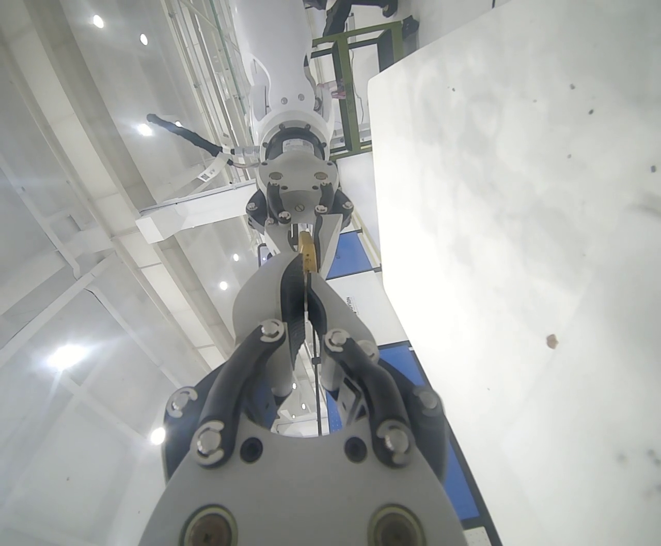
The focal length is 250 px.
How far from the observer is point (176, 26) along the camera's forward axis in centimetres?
360.0

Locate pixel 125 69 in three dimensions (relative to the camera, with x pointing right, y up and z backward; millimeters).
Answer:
(-2727, 3007, -3304)

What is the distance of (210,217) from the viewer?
374.8 centimetres

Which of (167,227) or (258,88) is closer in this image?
(258,88)

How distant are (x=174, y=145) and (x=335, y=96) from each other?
3729 mm

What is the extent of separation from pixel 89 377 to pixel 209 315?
6.584ft

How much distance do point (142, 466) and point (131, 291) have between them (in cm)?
233.8

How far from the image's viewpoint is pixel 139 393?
10.565 feet

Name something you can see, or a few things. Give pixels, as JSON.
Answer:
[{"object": "key", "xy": [309, 256]}]

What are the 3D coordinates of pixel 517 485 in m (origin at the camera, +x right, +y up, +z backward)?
(0.235, -0.241, -0.257)

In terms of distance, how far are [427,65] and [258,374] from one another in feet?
1.292

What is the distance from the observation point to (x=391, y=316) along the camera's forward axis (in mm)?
3028

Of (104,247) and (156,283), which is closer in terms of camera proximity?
(104,247)

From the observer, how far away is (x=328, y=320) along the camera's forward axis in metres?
0.104

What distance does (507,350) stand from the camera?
25.2cm

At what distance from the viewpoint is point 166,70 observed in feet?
12.565

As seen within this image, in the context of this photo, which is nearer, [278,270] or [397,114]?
[278,270]

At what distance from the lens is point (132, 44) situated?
10.832ft
